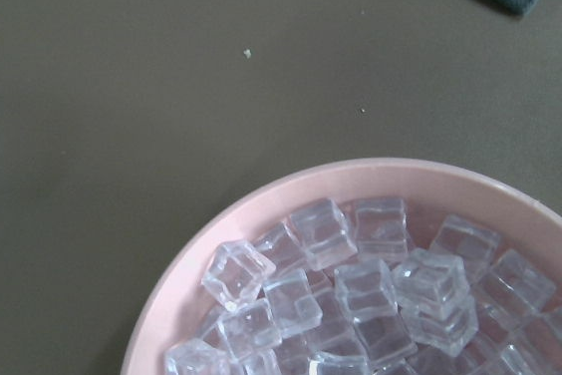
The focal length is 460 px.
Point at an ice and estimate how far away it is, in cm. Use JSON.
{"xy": [237, 271], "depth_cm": 20.2}
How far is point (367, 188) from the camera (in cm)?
20.1
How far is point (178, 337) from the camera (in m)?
0.21
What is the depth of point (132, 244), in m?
0.29
